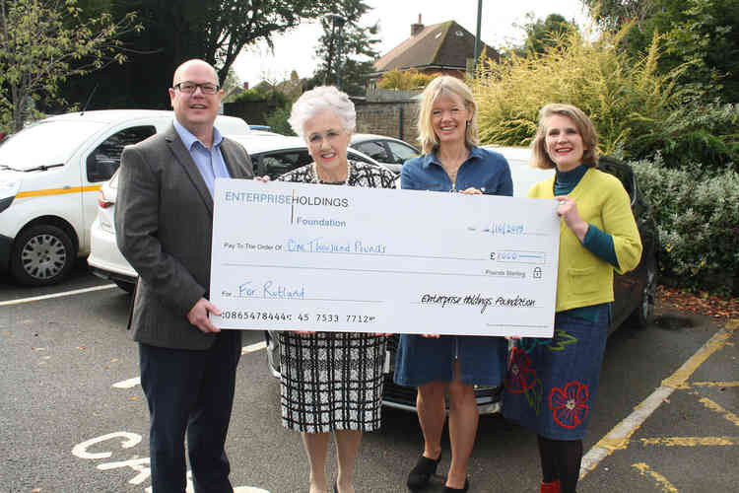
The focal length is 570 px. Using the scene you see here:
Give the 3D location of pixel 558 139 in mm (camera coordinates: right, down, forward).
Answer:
(841, -476, 2547)

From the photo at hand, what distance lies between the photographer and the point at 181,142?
2.28 metres

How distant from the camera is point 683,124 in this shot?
8.40 meters

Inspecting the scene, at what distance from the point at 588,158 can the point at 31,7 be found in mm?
9793

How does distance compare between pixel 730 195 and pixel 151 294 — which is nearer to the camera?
pixel 151 294

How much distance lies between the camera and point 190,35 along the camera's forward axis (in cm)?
2397

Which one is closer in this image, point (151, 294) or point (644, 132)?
point (151, 294)

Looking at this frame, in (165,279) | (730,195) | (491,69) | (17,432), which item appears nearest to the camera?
(165,279)

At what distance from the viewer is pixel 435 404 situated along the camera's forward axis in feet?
9.52

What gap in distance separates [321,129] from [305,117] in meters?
0.08

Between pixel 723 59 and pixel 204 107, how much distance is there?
10.8 metres

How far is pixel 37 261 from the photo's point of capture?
680cm

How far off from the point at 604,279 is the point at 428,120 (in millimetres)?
1089

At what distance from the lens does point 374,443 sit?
3.51 meters

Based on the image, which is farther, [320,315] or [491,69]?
[491,69]

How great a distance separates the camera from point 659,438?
3.66m

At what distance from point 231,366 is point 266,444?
1173mm

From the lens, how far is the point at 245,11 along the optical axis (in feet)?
81.8

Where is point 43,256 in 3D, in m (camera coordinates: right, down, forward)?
(-3.89, 0.12, 6.82)

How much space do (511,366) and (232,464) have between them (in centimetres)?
167

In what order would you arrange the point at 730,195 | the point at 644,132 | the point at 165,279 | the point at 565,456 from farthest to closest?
the point at 644,132 > the point at 730,195 > the point at 565,456 > the point at 165,279

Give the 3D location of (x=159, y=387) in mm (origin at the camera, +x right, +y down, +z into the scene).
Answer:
(-832, 555, 2260)

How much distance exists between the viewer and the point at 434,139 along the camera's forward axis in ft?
9.08
